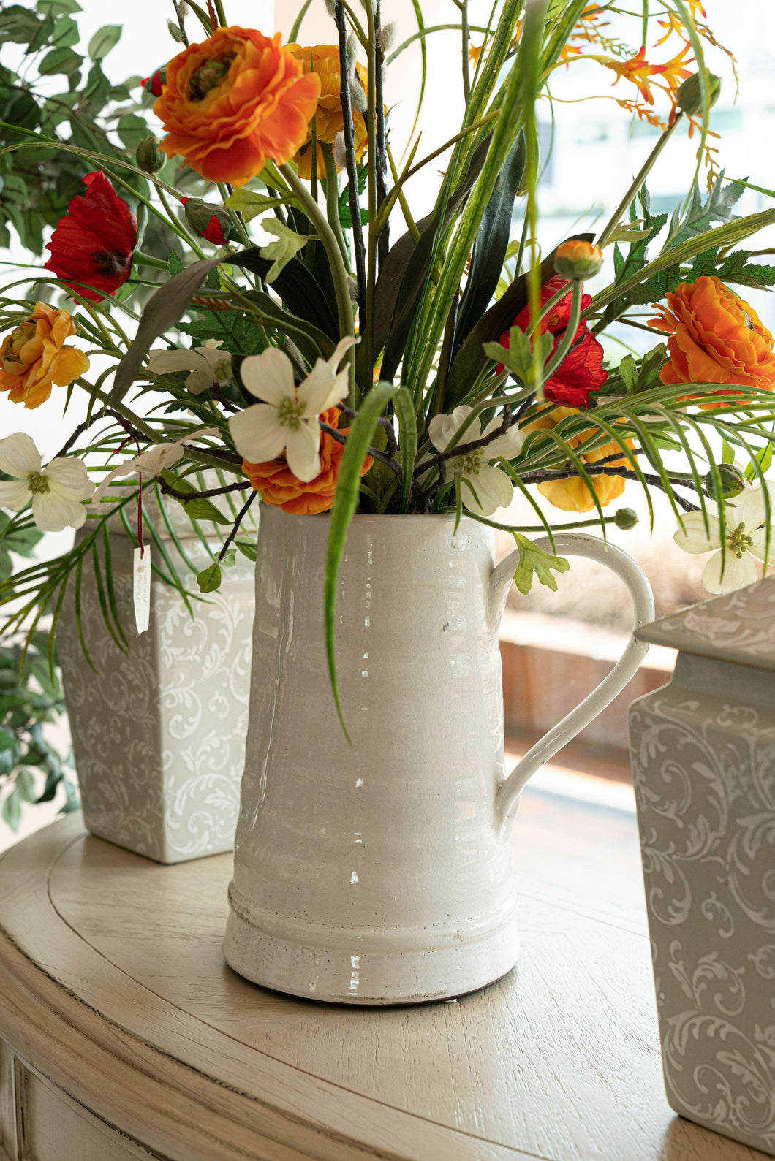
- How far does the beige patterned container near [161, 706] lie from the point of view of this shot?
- Looking through the camera, the beige patterned container near [161, 706] is about 108.4 cm away.
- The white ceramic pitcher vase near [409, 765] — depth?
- The distance between the lens and the white ceramic pitcher vase near [409, 765] is 86.8 cm.
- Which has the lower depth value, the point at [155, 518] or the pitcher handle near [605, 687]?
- Between the point at [155, 518] and the pitcher handle near [605, 687], the one closer to the camera is the pitcher handle near [605, 687].
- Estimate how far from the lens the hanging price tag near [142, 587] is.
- From the viewpoint of this photo, the hanging price tag near [142, 587] is 92.7 cm away.
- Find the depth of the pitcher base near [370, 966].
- In this image, the depth of the pitcher base near [370, 966] is roughly 87.6 cm.
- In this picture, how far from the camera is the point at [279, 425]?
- The estimated depth of the point at [279, 425] from the camera is 75.3 cm.
